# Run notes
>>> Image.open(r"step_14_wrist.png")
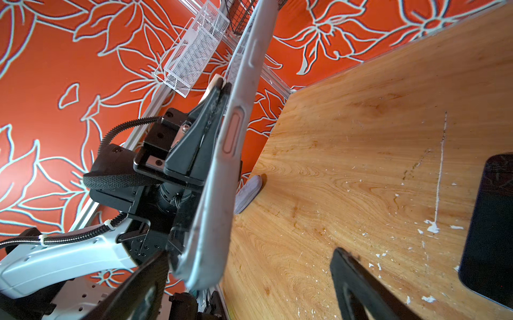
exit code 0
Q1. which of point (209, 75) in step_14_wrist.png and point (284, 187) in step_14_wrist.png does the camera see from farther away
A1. point (209, 75) in step_14_wrist.png

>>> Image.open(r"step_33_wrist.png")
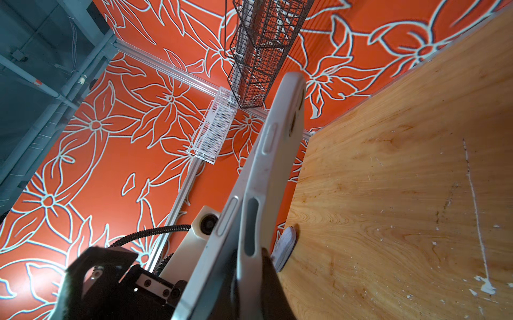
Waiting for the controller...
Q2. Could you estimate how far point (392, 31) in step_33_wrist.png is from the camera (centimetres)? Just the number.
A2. 37.5

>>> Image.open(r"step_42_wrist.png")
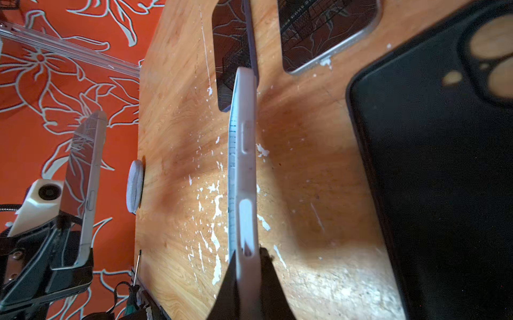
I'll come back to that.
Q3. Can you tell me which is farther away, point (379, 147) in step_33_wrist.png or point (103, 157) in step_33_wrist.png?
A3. point (103, 157) in step_33_wrist.png

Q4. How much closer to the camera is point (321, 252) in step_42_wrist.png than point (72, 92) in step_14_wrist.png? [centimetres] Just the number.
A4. 42.0

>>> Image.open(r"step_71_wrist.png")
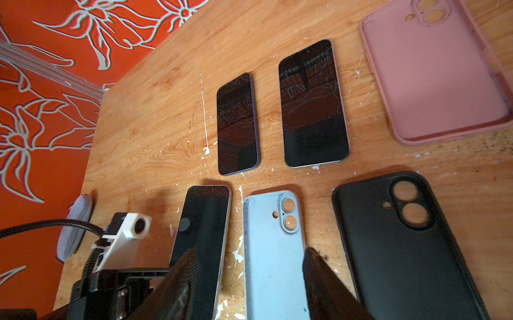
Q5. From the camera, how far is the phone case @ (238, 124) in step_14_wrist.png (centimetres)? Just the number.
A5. 7.1

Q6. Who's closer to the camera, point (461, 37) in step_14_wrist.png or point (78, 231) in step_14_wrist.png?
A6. point (78, 231) in step_14_wrist.png

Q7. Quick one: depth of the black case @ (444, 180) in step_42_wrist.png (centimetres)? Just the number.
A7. 8.2

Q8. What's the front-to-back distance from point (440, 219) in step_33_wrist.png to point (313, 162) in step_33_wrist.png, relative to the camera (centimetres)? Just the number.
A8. 45.0

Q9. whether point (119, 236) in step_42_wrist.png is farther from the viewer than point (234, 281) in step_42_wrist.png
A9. Yes

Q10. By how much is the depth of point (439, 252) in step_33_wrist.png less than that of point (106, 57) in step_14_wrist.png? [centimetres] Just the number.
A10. 34.3

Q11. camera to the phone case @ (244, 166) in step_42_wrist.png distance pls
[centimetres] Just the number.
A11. 8.3

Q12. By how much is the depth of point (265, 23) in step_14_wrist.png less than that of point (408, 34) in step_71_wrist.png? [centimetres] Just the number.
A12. 8.5

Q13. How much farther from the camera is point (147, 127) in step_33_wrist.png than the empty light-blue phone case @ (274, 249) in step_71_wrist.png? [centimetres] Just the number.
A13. 54.8

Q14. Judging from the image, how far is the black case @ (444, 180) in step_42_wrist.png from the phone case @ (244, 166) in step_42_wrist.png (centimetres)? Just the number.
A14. 9.1

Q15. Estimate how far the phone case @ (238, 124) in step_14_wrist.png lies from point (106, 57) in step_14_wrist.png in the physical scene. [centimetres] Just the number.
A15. 73.8

